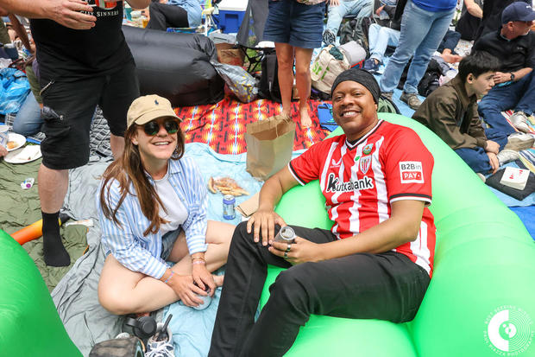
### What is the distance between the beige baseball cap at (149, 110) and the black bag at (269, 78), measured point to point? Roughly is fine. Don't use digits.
Seven feet

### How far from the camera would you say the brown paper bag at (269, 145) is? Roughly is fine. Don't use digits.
Eight feet

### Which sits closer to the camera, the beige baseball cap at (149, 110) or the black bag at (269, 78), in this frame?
The beige baseball cap

